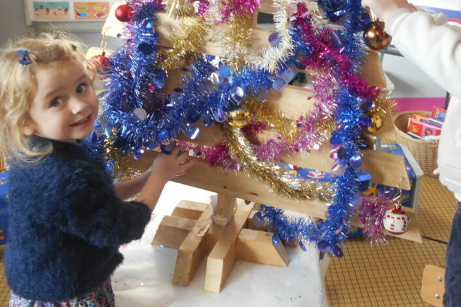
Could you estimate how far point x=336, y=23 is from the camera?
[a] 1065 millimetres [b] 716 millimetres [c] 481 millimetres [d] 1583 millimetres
a
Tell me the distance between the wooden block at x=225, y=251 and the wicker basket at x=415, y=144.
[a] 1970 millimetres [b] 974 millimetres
b
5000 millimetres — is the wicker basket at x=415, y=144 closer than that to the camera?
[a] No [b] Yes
b
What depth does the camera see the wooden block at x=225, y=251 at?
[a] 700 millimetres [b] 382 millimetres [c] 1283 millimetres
c
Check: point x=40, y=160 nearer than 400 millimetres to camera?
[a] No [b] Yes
a
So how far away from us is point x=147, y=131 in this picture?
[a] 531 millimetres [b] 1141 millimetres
b
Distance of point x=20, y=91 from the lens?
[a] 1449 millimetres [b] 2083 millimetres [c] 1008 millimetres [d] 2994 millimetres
c
